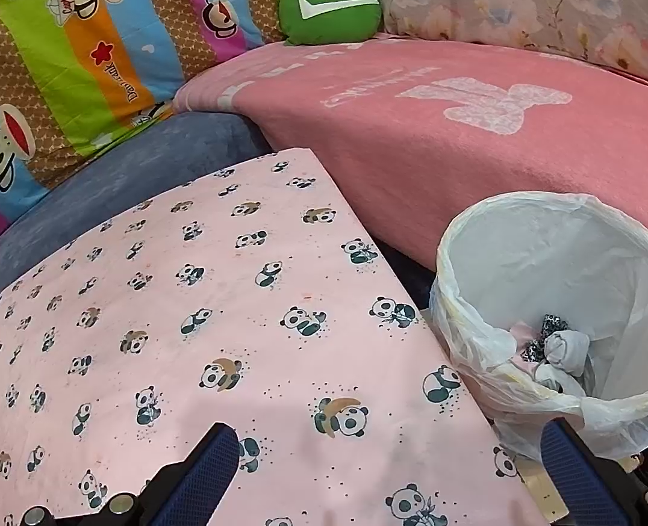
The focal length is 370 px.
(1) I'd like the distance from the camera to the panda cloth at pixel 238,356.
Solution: 0.272 meters
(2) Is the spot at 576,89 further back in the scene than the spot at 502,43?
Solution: Nope
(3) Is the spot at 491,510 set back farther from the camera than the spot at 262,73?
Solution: Nope
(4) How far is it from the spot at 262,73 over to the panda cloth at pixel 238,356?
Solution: 0.801 meters
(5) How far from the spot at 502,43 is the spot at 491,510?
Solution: 1.110 meters
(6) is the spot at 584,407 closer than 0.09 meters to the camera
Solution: Nope
